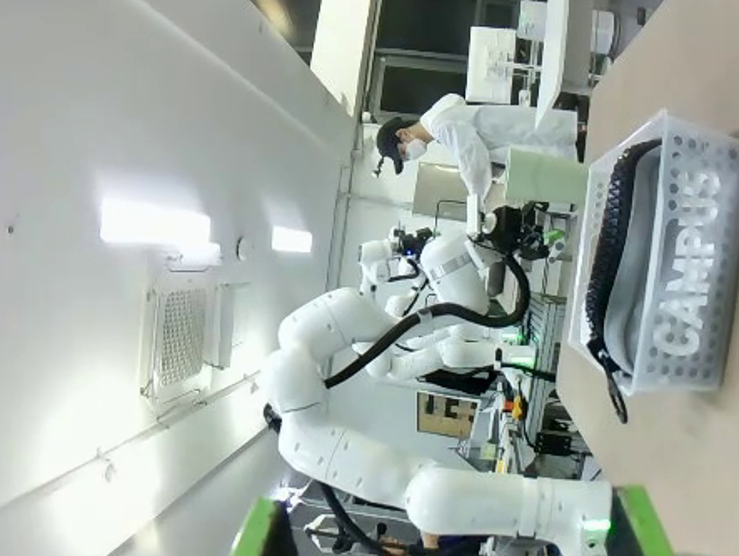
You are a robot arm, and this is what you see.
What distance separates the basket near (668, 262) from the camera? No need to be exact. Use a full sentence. The photo places the basket near (668, 262) at a depth of 0.4m.
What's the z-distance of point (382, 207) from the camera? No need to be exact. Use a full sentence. Seen from the camera, point (382, 207) lies at a depth of 5.7m.
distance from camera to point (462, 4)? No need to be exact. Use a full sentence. The distance from the camera to point (462, 4) is 5.7m.
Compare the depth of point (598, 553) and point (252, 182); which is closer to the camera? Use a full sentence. Between point (598, 553) and point (252, 182), the one that comes first in depth is point (598, 553).
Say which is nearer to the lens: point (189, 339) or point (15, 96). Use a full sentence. Of point (189, 339) and point (15, 96), the camera is closer to point (15, 96).
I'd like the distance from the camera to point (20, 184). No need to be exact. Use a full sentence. The scene depth at point (20, 184) is 2.0m.
